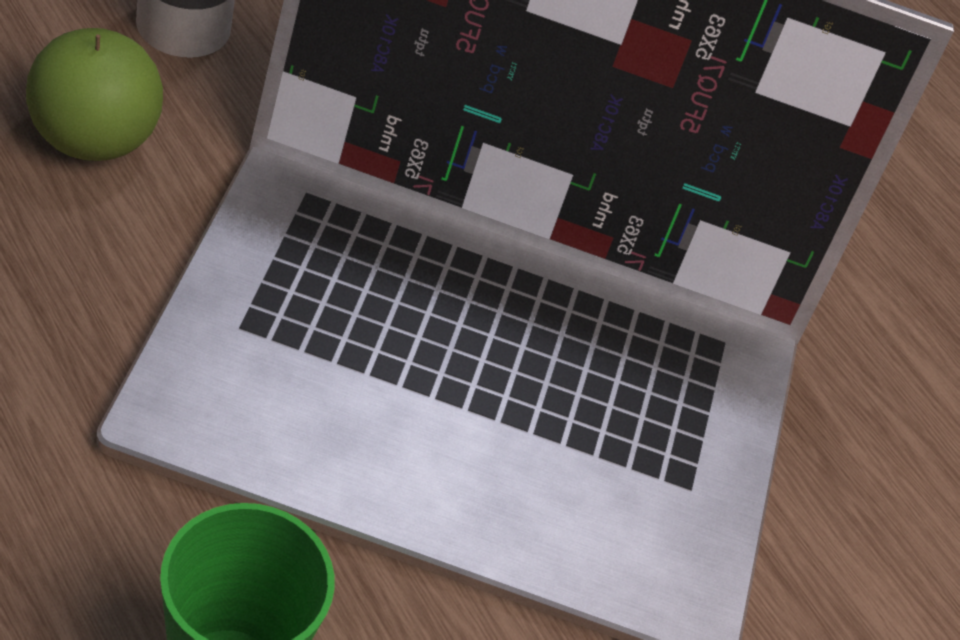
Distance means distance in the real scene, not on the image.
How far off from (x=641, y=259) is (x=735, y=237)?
0.058 meters

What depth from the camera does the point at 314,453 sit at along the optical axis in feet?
2.839

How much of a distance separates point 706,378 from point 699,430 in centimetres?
3.8

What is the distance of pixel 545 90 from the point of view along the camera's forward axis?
932 mm

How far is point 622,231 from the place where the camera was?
971mm

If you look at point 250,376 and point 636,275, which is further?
point 636,275

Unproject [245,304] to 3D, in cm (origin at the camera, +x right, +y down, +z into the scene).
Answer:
(-13.0, -0.9, 91.6)

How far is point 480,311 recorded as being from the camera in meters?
0.948

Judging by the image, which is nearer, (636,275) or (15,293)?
(15,293)

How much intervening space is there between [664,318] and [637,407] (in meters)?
0.072

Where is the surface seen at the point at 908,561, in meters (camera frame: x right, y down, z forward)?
(0.238, 0.134, 0.920)

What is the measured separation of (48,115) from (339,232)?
0.176 meters

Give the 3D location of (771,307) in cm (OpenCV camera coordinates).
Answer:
(17.3, -0.7, 97.9)

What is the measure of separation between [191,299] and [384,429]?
13.1cm

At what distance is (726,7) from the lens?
0.885 m

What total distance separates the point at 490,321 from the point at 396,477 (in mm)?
124

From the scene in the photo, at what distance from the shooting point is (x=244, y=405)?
2.869 feet

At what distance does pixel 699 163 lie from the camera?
938 mm

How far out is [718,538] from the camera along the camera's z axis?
88.7 centimetres

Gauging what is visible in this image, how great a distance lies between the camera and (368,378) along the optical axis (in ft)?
2.962

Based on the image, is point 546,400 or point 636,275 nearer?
point 546,400
